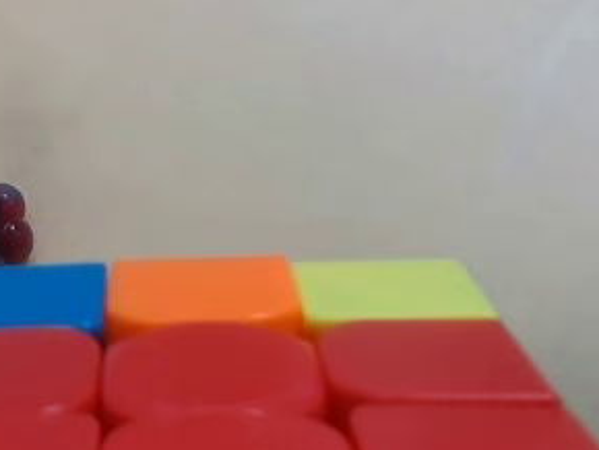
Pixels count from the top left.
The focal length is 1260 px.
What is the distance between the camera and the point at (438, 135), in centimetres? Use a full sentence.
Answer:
The range from the camera to the point at (438, 135) is 50.6 cm.
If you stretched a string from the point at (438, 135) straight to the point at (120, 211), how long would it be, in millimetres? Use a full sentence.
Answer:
The direct distance between the point at (438, 135) and the point at (120, 211) works out to 128 mm.
